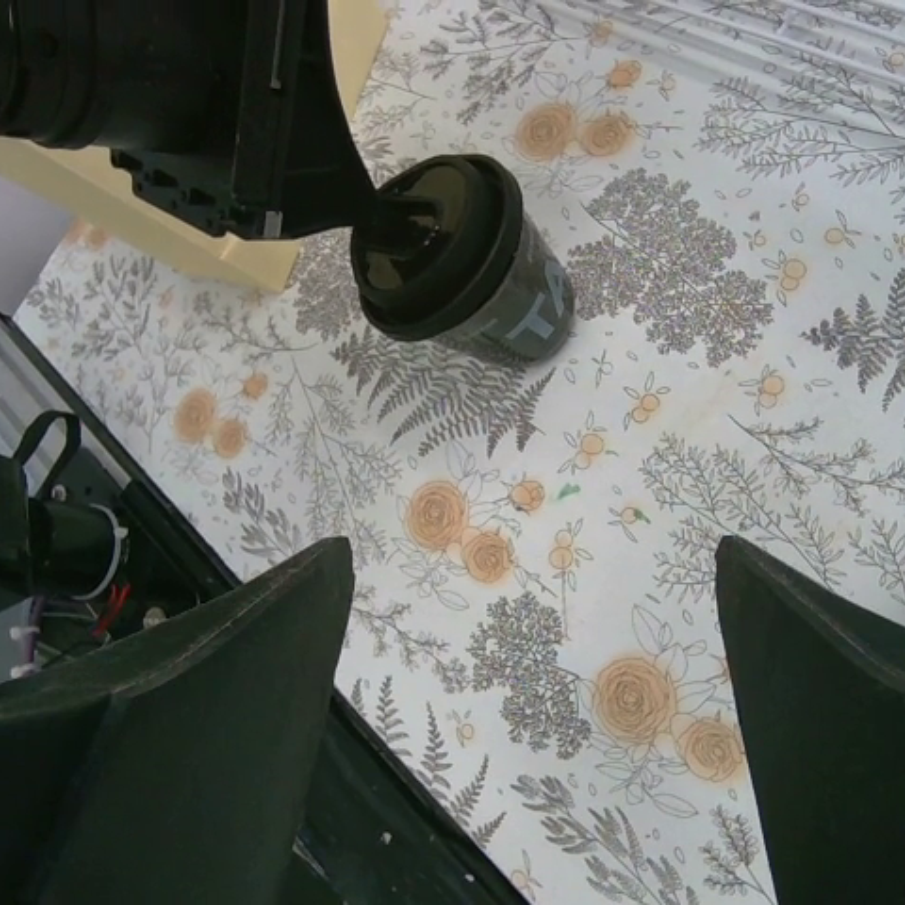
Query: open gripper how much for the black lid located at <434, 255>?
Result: Maybe 6.2 centimeters.
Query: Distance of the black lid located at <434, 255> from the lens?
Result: I'd say 32.1 centimeters.
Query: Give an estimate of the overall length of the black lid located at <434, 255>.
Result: Roughly 8.9 centimeters.
